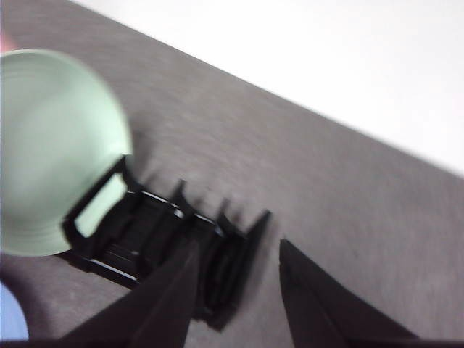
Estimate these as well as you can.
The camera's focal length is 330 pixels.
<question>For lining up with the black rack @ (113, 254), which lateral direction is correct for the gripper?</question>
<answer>left</answer>
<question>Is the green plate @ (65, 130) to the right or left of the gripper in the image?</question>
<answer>left</answer>
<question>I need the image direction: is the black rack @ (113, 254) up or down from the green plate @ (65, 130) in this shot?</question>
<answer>down</answer>
